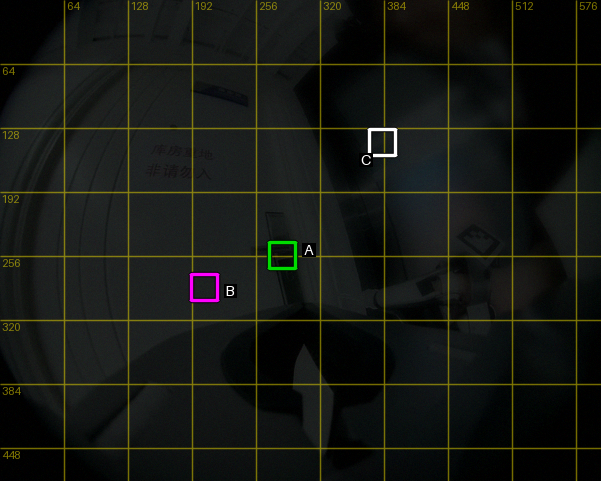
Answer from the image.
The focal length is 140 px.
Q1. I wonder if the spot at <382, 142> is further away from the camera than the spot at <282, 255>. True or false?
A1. True.

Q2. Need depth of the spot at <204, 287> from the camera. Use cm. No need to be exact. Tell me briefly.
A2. It's roughly 28 cm from the lens.

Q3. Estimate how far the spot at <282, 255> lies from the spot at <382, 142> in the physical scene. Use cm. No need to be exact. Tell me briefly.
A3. My estimate is 77 cm.

